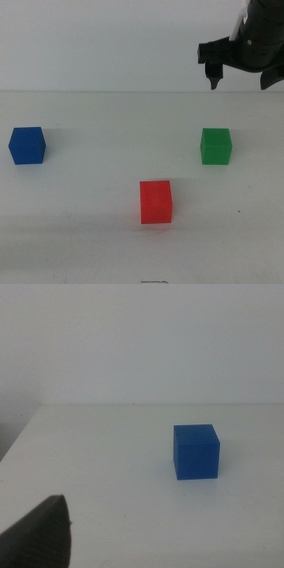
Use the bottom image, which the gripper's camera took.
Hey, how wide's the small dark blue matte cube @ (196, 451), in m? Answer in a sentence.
For the small dark blue matte cube @ (196, 451), the width is 0.054 m.
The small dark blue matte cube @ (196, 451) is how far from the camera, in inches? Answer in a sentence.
The distance between the lens and the small dark blue matte cube @ (196, 451) is 16.4 in.
